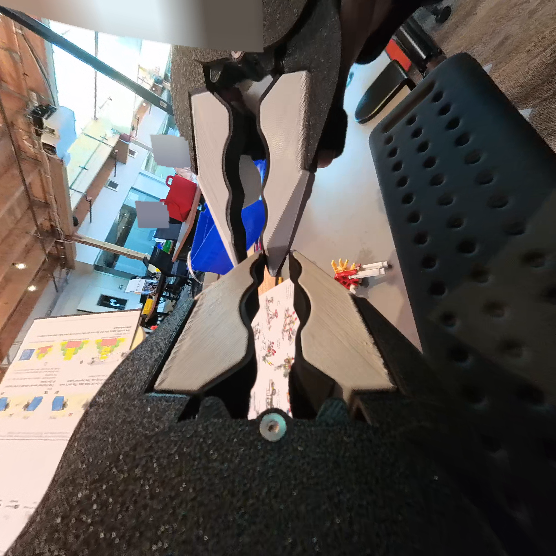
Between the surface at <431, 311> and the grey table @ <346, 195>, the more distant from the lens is the grey table @ <346, 195>.
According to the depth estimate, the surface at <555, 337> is 11 cm from the camera.
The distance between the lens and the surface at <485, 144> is 16 cm.
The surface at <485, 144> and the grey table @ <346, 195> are 16 cm apart.
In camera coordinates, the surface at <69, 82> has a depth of 405 cm.
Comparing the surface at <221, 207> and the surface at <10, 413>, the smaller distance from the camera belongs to the surface at <221, 207>.
